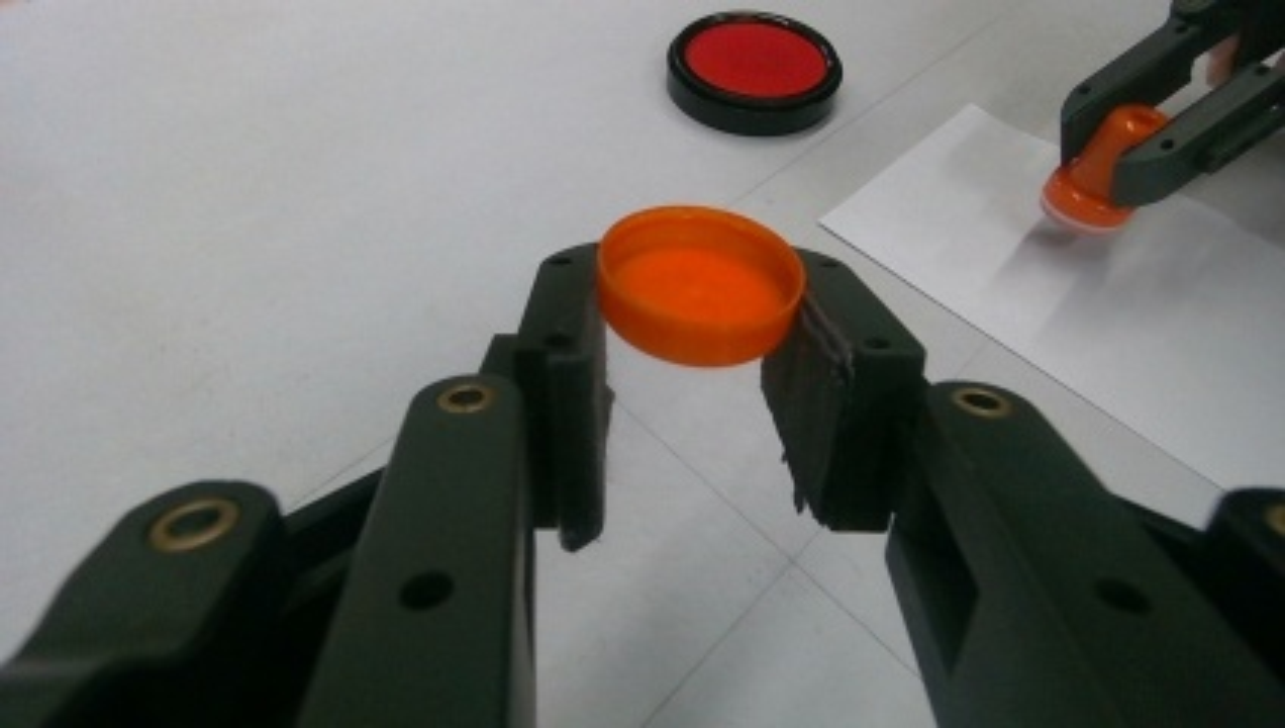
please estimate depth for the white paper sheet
Approximately 201 mm
